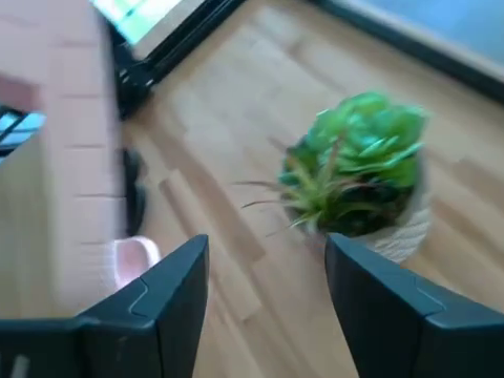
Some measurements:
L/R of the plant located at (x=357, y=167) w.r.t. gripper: Right
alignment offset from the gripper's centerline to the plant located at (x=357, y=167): 3.2 in to the right, 0.9 in down
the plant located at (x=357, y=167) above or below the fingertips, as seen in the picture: Above
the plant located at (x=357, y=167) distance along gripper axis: 6.3 in
